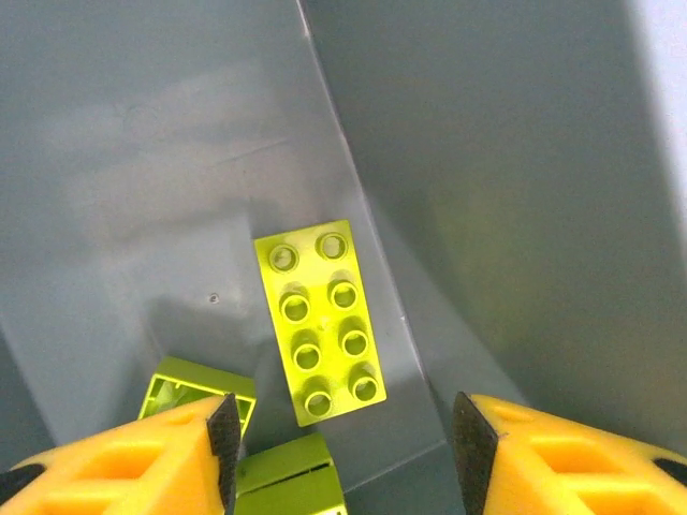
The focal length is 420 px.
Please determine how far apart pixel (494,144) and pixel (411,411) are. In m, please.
0.124m
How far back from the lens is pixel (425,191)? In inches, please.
4.4in
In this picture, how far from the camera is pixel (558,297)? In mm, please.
78mm
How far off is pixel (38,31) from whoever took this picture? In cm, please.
12.9cm
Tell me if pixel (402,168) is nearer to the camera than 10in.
yes
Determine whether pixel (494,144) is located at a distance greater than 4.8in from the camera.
no
